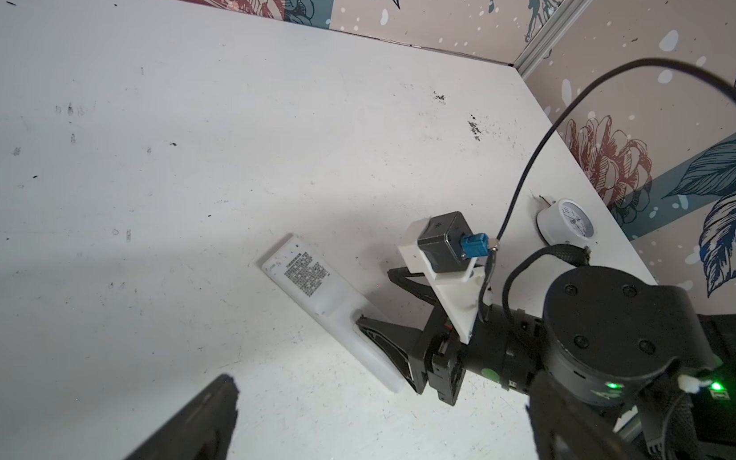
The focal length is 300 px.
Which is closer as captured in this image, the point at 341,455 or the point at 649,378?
the point at 649,378

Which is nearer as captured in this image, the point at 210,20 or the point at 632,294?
the point at 632,294

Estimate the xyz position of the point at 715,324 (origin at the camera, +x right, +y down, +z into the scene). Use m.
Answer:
(0.226, 0.057, 0.187)

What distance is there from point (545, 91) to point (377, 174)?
643 millimetres

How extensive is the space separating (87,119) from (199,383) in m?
0.283

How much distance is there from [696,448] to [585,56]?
2.604 ft

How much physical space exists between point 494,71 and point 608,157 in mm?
329

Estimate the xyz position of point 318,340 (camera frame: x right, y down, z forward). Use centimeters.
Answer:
(-4.9, 10.2, 30.9)

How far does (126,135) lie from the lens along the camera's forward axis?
0.331 metres

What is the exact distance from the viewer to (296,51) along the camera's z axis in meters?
0.490

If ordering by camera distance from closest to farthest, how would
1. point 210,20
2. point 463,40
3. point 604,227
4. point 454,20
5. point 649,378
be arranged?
point 649,378 → point 210,20 → point 604,227 → point 454,20 → point 463,40

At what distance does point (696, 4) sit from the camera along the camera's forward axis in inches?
19.75

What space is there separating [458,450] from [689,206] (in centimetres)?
64.0

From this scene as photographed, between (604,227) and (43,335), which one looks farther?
(604,227)

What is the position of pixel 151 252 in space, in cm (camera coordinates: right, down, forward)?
(-20.2, 1.9, 29.2)

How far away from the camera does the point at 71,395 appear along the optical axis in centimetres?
23.5

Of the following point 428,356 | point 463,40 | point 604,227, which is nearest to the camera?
point 428,356

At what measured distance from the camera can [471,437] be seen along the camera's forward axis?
32.1 cm

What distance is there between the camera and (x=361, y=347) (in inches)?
12.24

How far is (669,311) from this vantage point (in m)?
0.148

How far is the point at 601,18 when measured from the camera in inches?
25.15

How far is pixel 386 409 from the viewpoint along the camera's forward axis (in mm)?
305

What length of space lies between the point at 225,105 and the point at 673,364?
0.469 meters
